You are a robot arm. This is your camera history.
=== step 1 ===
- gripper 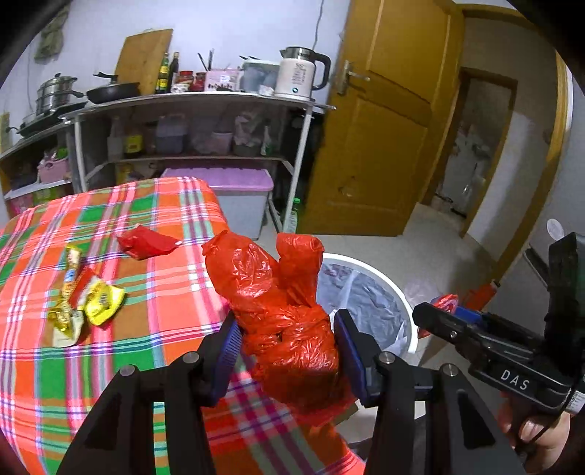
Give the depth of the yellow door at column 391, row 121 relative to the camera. 0.942 m.
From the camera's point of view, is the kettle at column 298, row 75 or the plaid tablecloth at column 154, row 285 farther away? The kettle.
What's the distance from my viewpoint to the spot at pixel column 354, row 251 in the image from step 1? 1.274 m.
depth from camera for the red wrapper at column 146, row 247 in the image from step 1 0.238 m.
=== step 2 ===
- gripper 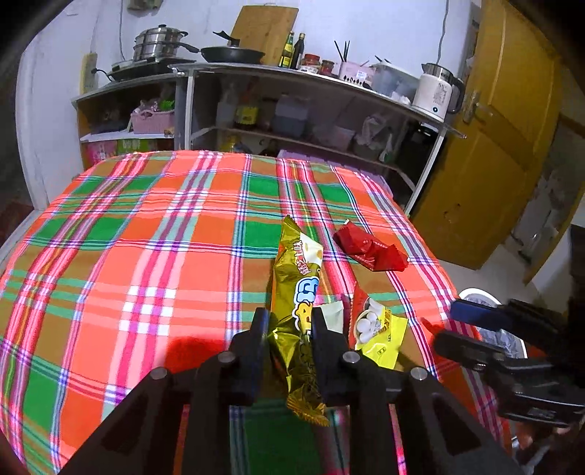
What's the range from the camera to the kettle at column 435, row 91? 0.524 m.
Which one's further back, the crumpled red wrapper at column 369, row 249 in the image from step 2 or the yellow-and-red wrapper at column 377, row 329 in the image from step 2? The crumpled red wrapper.
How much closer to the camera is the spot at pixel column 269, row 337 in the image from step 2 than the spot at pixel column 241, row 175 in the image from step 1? 0.896 m.
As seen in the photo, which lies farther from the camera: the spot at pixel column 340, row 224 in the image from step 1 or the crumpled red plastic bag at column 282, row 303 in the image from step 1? The spot at pixel column 340, row 224 in the image from step 1.
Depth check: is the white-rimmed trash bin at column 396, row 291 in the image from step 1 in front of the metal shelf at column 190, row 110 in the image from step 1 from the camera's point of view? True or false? True.
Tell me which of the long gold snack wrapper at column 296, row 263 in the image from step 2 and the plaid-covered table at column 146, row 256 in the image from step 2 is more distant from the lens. The plaid-covered table.
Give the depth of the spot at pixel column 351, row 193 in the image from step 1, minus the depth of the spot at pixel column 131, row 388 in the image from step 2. 1.094 m.
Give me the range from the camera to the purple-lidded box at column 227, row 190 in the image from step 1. 0.917 m.
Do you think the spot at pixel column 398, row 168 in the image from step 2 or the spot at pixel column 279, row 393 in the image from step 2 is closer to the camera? The spot at pixel column 279, row 393 in the image from step 2.
